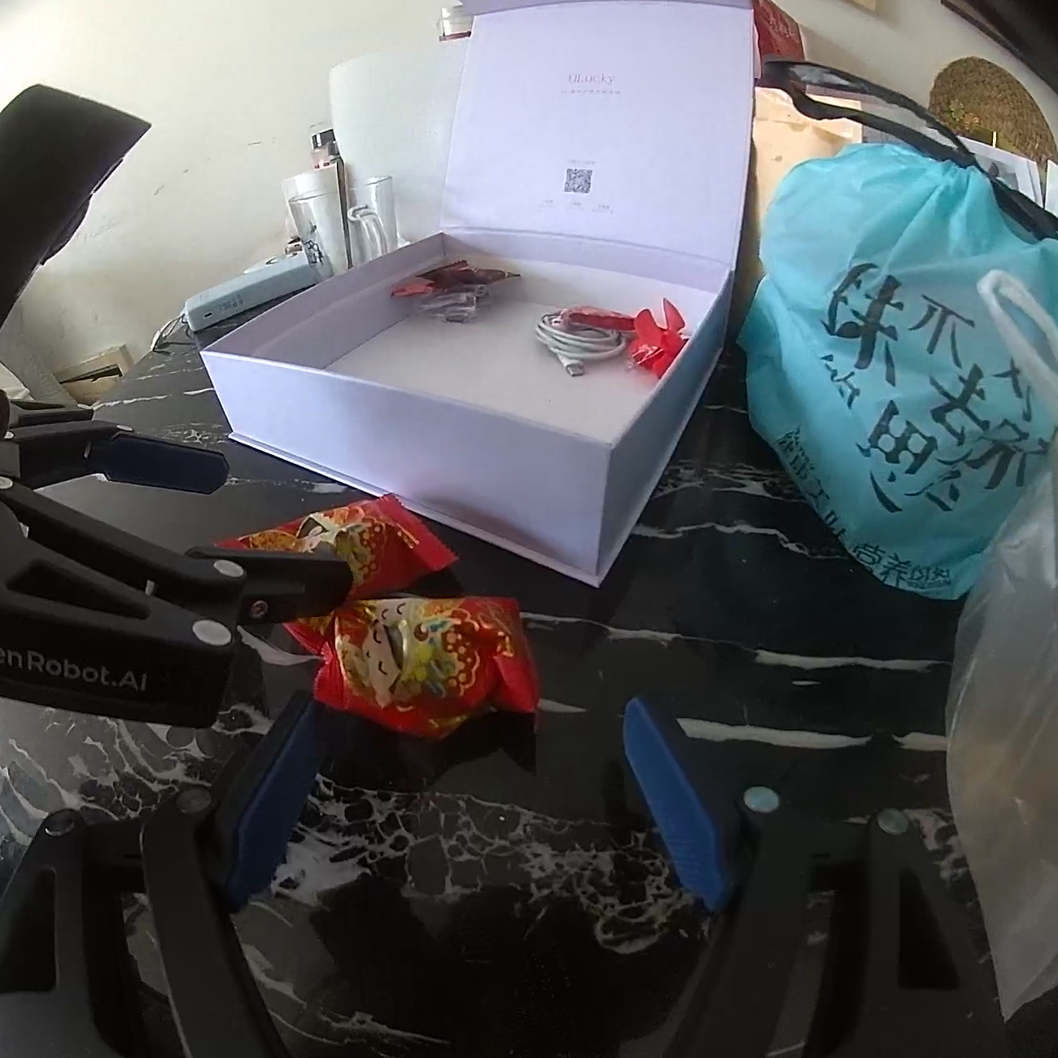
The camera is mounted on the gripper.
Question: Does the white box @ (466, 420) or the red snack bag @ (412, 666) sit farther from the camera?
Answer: the white box

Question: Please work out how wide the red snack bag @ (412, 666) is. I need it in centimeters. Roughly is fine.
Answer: about 4 cm

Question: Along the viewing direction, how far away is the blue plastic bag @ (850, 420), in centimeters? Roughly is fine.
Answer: about 13 cm

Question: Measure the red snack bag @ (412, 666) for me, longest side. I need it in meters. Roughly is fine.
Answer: about 0.06 m

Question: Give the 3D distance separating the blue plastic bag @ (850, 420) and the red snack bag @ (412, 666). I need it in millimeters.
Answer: about 162 mm

